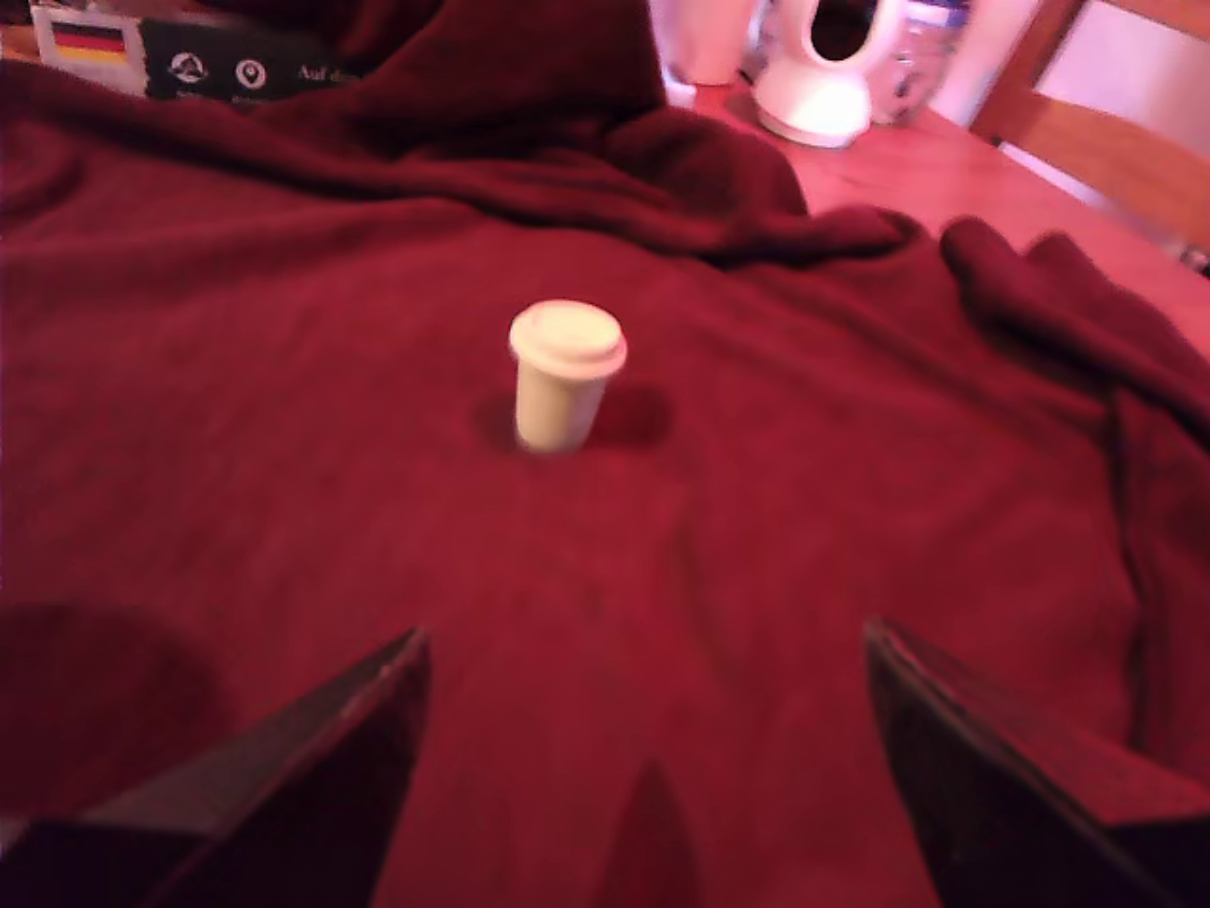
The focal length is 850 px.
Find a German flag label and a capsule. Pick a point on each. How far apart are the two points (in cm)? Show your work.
German flag label: at (86, 40), depth ≈ 36.2 cm
Capsule: at (562, 373), depth ≈ 25.0 cm
Difference across the image ≈ 25.9 cm
Depth difference = 36.2 - 25.0 = 11.2 cm
Straight-line distance = √(difference across the image² + depth difference²) = √(25.9² + 11.2²) = 28.2 cm
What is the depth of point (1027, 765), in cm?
8.4
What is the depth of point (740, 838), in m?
0.187
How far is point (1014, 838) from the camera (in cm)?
8.6
